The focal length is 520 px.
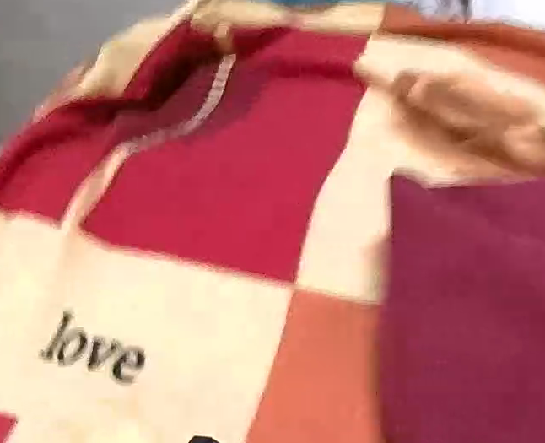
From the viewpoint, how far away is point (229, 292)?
221mm

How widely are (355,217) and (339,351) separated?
6.6 cm

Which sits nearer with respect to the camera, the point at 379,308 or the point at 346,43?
the point at 379,308

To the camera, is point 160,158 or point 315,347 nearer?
point 315,347

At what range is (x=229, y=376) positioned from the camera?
0.192 meters

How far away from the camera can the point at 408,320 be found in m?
0.175

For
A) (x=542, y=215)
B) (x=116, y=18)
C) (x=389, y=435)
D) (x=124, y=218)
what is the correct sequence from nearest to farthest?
(x=389, y=435)
(x=542, y=215)
(x=124, y=218)
(x=116, y=18)

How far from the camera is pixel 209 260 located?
0.233 meters

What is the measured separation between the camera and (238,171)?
269 millimetres

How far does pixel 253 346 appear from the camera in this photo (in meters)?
0.201

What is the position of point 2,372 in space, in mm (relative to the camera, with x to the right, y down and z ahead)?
(-125, 59, 204)

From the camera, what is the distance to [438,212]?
0.197 metres

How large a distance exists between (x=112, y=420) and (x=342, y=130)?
0.202 meters

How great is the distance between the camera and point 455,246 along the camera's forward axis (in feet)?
0.608

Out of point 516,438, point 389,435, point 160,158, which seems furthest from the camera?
point 160,158

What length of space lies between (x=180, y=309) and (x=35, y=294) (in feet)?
0.264

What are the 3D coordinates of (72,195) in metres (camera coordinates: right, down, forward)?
(-0.115, -0.018, 0.281)

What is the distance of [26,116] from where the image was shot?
4.738ft

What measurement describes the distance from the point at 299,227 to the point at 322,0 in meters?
0.587

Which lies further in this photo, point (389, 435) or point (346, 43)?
point (346, 43)

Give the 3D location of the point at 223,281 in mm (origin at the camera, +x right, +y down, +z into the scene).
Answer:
(-22, 25, 225)

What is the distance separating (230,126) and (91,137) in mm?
93

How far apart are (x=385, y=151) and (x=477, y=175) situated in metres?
0.052
